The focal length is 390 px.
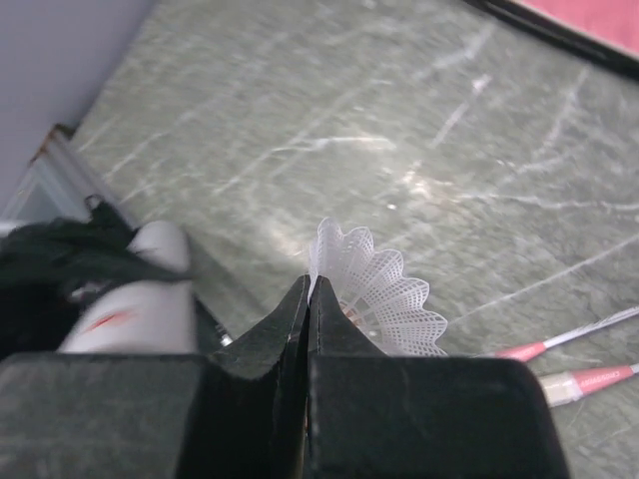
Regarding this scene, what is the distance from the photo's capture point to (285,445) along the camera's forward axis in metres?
0.07

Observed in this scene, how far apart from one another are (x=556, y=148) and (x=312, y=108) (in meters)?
0.28

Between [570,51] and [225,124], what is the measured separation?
416 mm

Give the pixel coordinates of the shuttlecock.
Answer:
[384,300]

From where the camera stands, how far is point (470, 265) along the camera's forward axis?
404mm

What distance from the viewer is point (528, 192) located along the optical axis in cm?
39.1

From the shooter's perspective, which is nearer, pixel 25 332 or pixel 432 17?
pixel 25 332

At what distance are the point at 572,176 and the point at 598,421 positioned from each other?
22.7 centimetres

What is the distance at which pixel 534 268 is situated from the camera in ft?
1.25

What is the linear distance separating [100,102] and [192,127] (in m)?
0.21

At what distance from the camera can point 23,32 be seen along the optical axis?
0.56 metres

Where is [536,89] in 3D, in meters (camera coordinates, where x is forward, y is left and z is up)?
(0.399, -0.215, 0.152)

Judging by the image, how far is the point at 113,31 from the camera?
0.64 metres

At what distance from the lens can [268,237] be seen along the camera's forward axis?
1.629ft

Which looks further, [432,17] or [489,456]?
[432,17]

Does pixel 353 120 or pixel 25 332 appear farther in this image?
pixel 353 120

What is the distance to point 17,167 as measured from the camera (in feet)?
2.21

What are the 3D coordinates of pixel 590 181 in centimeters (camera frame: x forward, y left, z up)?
(37.2, -25.2, 5.4)
